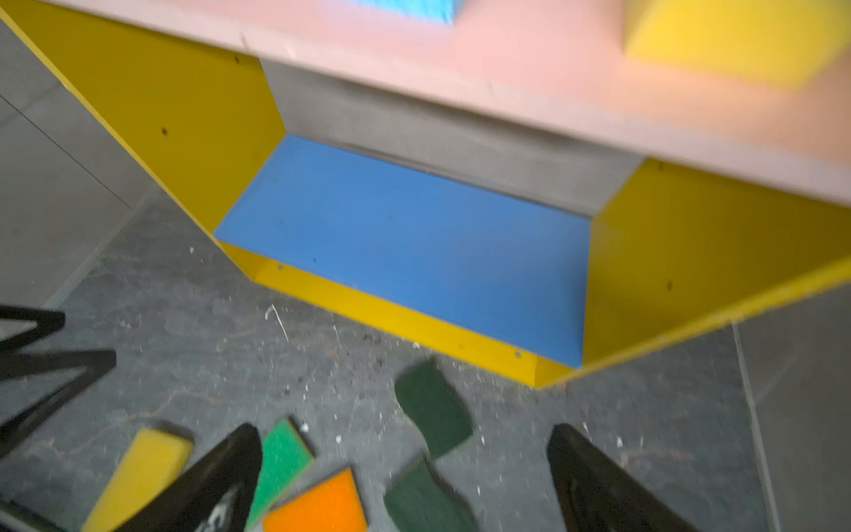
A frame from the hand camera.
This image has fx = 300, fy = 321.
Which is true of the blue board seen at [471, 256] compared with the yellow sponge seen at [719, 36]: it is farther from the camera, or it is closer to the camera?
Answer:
farther
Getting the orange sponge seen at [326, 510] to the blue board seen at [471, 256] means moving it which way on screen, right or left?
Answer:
right
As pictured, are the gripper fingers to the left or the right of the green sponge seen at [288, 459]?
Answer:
right
